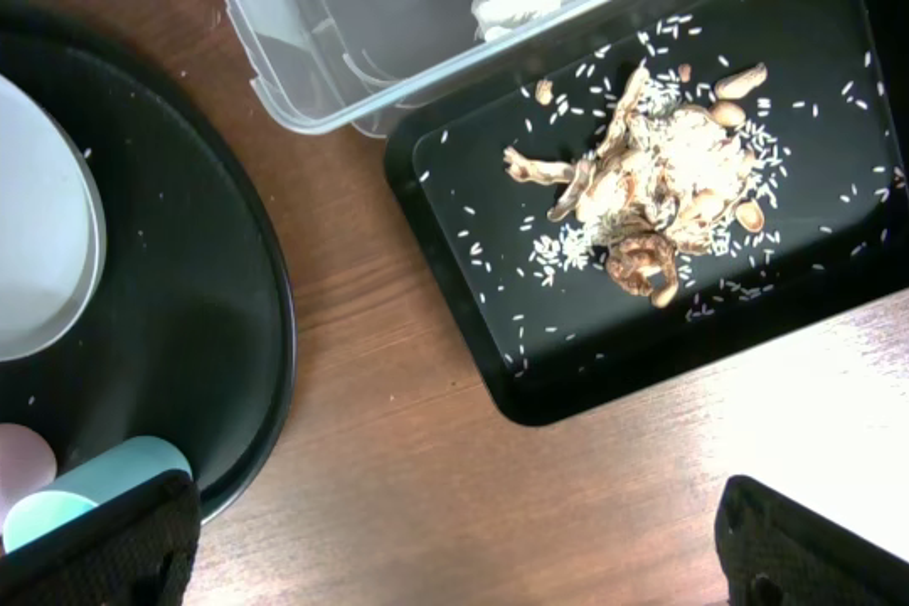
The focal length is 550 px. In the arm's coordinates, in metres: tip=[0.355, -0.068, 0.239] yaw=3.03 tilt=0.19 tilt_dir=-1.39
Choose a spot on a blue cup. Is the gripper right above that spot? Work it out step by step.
Blue cup: at (143, 457)
Going straight down, the gripper lands at: (479, 263)
Gap right in the image ≈ -0.215 m
Gap up in the image ≈ -0.128 m
Image right, in the arm's axes = (cos(yaw), sin(yaw)) = (cos(3.03), sin(3.03)) = (-0.994, 0.111)
Image up, in the arm's axes = (-sin(yaw), cos(yaw)) = (-0.111, -0.994)
Move = gap right * image right + gap up * image up = -0.215 * (-0.994, 0.111) + (-0.128) * (-0.111, -0.994) = (0.228, 0.103) m
New position = tip + move = (0.355, -0.068) + (0.228, 0.103) = (0.583, 0.035) m
Length of the move = sqrt(0.228^2 + 0.103^2) = 0.250 m
Lined up (within 0.02 m)? 0.250 >= 0.02, so no
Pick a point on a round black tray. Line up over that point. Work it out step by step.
Round black tray: at (169, 367)
Going straight down, the gripper lands at: (479, 263)
Gap right in the image ≈ -0.206 m
Gap up in the image ≈ -0.075 m
Image right, in the arm's axes = (cos(yaw), sin(yaw)) = (cos(3.03), sin(3.03)) = (-0.994, 0.111)
Image up, in the arm's axes = (-sin(yaw), cos(yaw)) = (-0.111, -0.994)
Move = gap right * image right + gap up * image up = -0.206 * (-0.994, 0.111) + (-0.075) * (-0.111, -0.994) = (0.213, 0.052) m
New position = tip + move = (0.355, -0.068) + (0.213, 0.052) = (0.568, -0.016) m
Length of the move = sqrt(0.213^2 + 0.052^2) = 0.219 m
Already lined up (within 0.02 m)? 0.219 >= 0.02, so no
